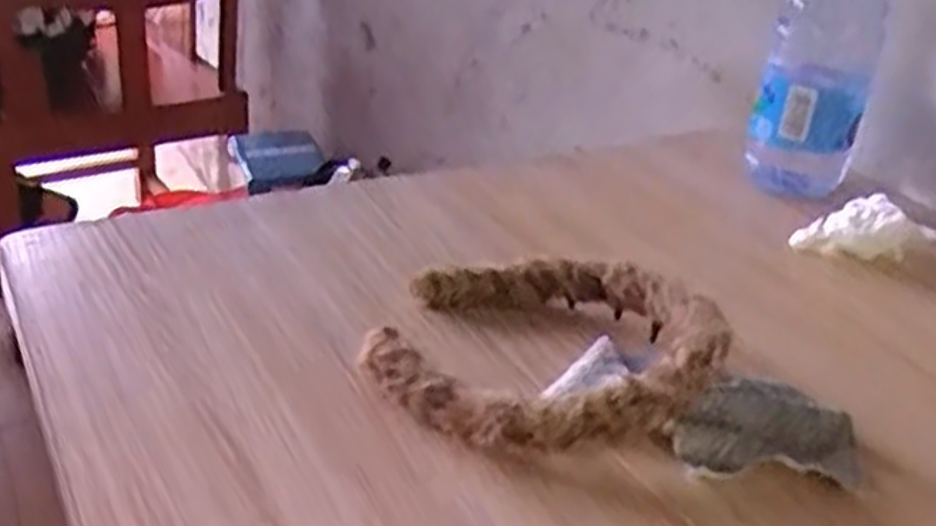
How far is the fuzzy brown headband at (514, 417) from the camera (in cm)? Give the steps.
Opposite edges: (359, 354), (730, 354)
Real size ≈ 17.4 cm
Apparent size = 730 − 359 = 371 px
Focal length ≈ 1000 px
Distance = focal length × real size / apparent size = 1000 × 17.4 / 371 = 46.9 cm
